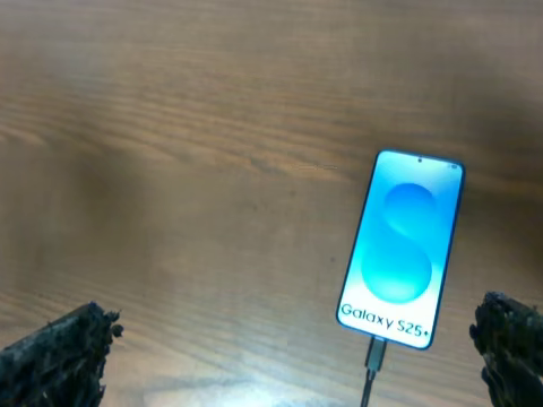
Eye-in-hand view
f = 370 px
[request] Lateral offset direction of the phone seen at 389,303 relative to the TCP: left or right?
[reply] Right
[request] Still short of the phone seen at 389,303 after the jaws advance 9 cm straight ahead?
[reply] Yes
